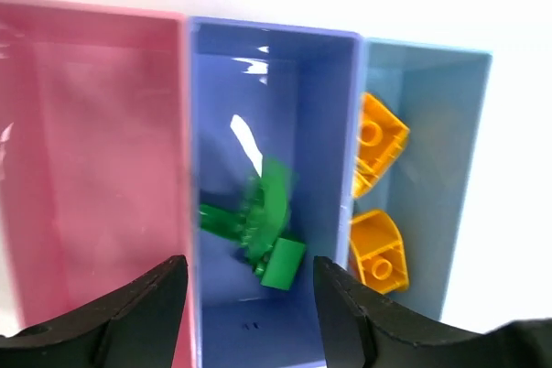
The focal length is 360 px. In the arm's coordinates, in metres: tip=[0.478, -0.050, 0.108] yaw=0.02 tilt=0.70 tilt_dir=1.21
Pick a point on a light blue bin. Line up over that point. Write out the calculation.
Light blue bin: at (442, 137)
Going straight down, the gripper lands at: (215, 222)
Error right in the image ≈ 0.127 m
Error up in the image ≈ 0.049 m
Image right, in the arm's axes = (cos(yaw), sin(yaw)) = (cos(0.02), sin(0.02)) = (1.000, 0.020)
Image up, in the arm's axes = (-sin(yaw), cos(yaw)) = (-0.020, 1.000)
Move = error right × image right + error up × image up = 0.127 × (1.000, 0.020) + 0.049 × (-0.020, 1.000) = (0.126, 0.052) m
Goal = tip + move = (0.478, -0.050) + (0.126, 0.052) = (0.604, 0.002) m
Distance to move = √(0.126² + 0.052²) = 0.136 m
Lined up before moving (within 0.02 m)? 0.136 ≥ 0.02, so no
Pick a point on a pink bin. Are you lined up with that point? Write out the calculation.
Pink bin: at (86, 175)
Going straight down, the gripper lands at: (215, 222)
Error right in the image ≈ -0.070 m
Error up in the image ≈ 0.030 m
Image right, in the arm's axes = (cos(yaw), sin(yaw)) = (cos(0.02), sin(0.02)) = (1.000, 0.020)
Image up, in the arm's axes = (-sin(yaw), cos(yaw)) = (-0.020, 1.000)
Move = error right × image right + error up × image up = -0.070 × (1.000, 0.020) + 0.030 × (-0.020, 1.000) = (-0.071, 0.029) m
Goal = tip + move = (0.478, -0.050) + (-0.071, 0.029) = (0.407, -0.021) m
Distance to move = √((-0.071)² + 0.029²) = 0.077 m
Lined up (within 0.02 m)? 0.077 ≥ 0.02, so no
